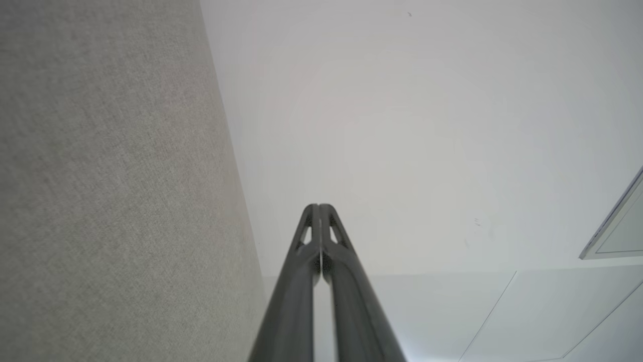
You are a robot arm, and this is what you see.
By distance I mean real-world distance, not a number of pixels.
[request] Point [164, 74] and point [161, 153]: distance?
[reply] 7.3 cm
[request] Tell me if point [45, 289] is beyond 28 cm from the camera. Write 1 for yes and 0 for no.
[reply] 0
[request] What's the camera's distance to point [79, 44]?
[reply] 14.2 cm
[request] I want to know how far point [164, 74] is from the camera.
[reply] 22.3 cm
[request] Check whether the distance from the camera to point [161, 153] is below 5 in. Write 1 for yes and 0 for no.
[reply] 0
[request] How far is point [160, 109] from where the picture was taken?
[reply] 21.4 cm
